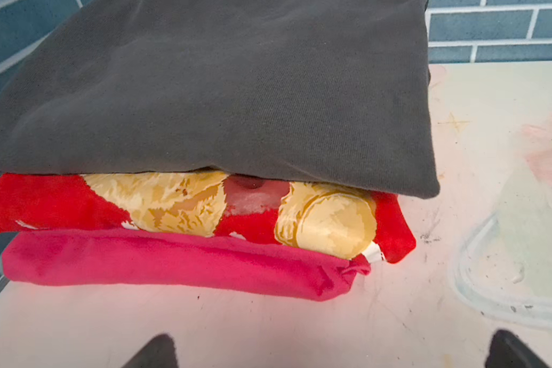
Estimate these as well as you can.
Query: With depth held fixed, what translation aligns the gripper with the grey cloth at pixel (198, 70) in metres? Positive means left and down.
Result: +0.072, -0.029
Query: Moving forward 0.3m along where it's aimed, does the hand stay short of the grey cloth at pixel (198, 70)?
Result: no
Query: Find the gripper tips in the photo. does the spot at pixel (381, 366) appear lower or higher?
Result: lower
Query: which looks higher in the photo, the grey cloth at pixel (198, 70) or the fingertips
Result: the grey cloth at pixel (198, 70)
